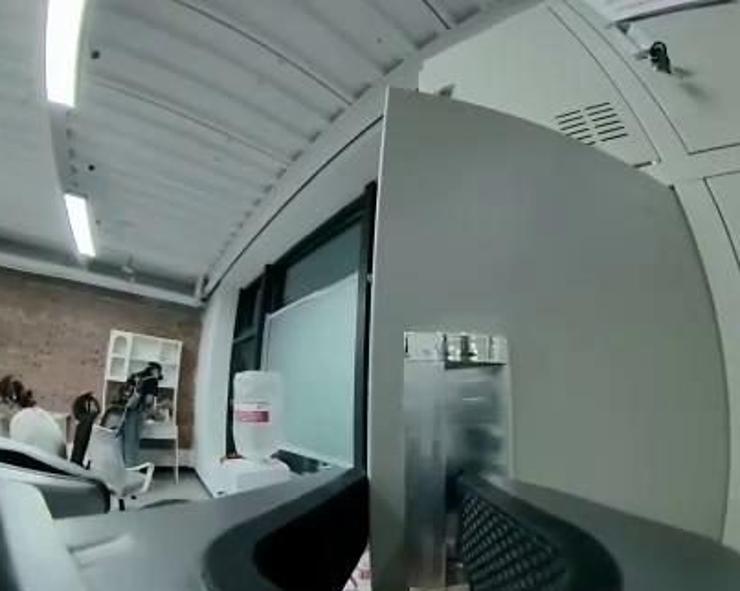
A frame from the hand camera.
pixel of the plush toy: No plush toy visible
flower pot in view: No
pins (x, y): Not found
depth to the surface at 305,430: 75in
